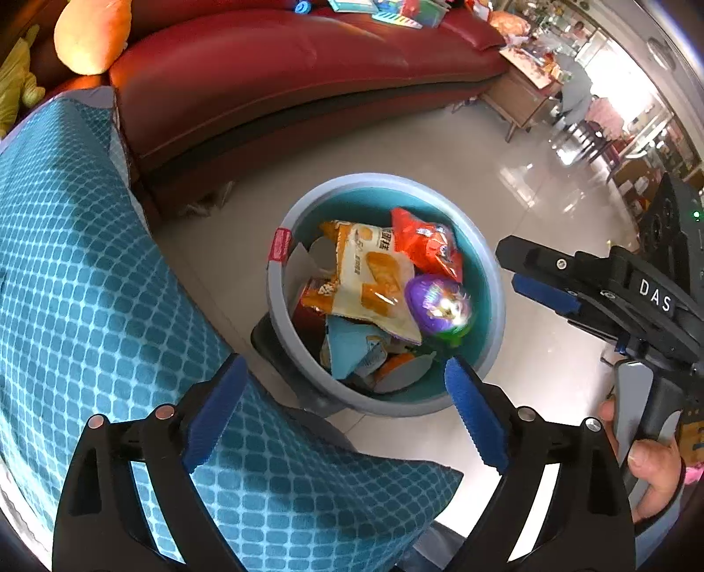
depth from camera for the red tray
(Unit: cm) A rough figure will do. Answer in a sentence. I can't spot any red tray.
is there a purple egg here Yes.
